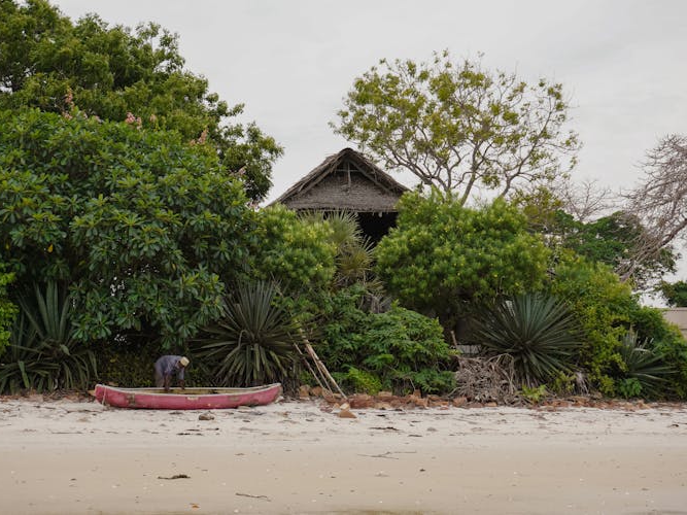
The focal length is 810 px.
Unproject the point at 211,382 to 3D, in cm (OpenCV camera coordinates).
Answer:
(-205, 195, 1262)

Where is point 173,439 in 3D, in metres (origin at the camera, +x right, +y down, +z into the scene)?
(-1.80, 1.93, 8.58)

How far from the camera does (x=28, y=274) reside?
12361mm

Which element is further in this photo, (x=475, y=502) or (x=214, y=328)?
(x=214, y=328)

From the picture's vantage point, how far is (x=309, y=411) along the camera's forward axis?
1108 cm

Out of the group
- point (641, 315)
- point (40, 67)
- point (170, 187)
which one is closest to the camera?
point (170, 187)

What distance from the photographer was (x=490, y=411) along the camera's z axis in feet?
40.1

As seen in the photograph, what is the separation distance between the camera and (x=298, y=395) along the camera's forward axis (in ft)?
41.5

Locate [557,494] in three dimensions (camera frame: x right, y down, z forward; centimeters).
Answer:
(175, 194, 664)

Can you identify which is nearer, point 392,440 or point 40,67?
point 392,440

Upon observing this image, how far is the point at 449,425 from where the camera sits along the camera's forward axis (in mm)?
10373

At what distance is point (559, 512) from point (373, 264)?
10.5 meters

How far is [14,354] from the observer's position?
467 inches

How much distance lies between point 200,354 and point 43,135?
4.07 m

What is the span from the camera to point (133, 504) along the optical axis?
5907 mm

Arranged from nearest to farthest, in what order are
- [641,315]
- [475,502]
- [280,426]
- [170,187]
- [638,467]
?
1. [475,502]
2. [638,467]
3. [280,426]
4. [170,187]
5. [641,315]

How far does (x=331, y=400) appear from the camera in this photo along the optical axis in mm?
12140

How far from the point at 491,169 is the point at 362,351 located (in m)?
17.5

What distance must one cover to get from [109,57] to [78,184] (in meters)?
12.8

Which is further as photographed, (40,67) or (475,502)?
(40,67)

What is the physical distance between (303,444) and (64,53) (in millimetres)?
16643

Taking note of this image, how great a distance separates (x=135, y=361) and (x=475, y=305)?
642 cm

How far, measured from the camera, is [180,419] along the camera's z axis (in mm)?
9897
